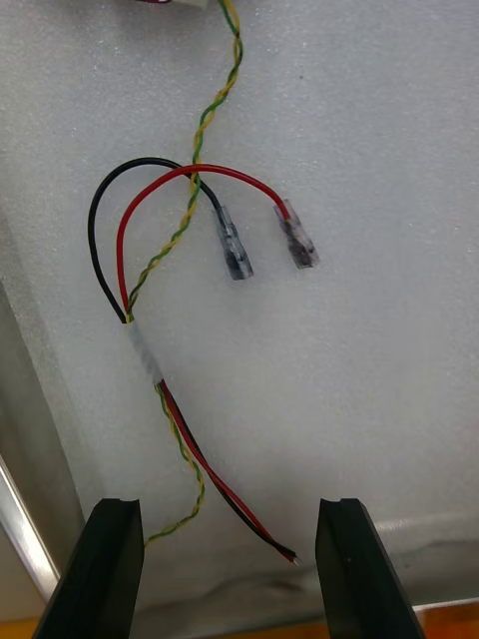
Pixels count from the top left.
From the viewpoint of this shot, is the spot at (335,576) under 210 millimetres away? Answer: yes
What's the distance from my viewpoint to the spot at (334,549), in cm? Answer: 8.8 centimetres
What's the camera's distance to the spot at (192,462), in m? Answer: 0.151 metres
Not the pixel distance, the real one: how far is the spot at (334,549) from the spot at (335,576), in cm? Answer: 0.5 centimetres
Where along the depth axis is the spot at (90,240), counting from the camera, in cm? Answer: 12.1 centimetres
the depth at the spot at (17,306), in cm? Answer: 12.8 centimetres
